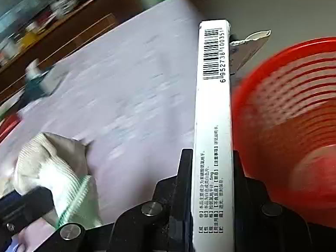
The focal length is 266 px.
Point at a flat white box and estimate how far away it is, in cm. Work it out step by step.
Pixel: (212, 131)
Edges: (194, 144), (231, 144)
Apparent size = 231 - 194 = 37 px
Real size ~ 1.4 cm
Distance from the camera = focal length * real size / apparent size = 266 * 1.4 / 37 = 10.1 cm
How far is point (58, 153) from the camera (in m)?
0.154
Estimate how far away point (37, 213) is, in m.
0.130
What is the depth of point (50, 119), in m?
0.565
